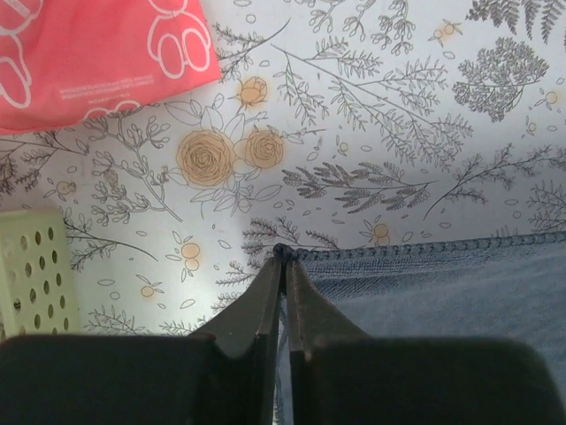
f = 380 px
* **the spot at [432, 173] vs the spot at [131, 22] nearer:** The spot at [131, 22]
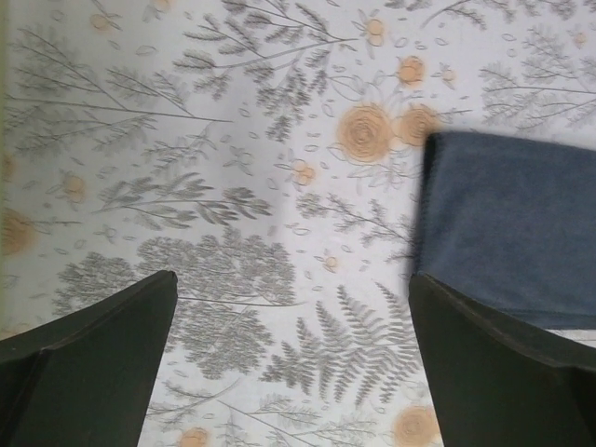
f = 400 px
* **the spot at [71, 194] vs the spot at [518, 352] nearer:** The spot at [518, 352]
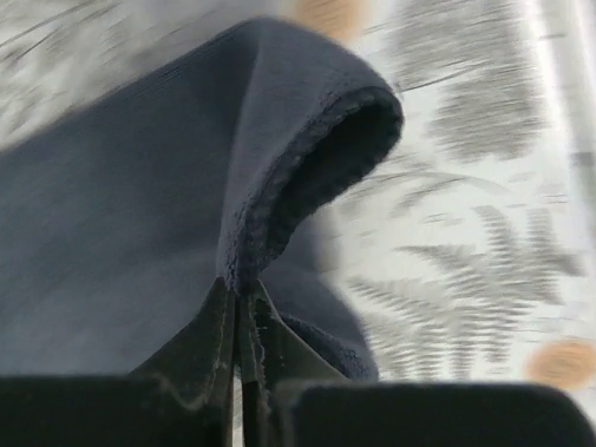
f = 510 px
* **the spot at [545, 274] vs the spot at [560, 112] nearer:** The spot at [560, 112]
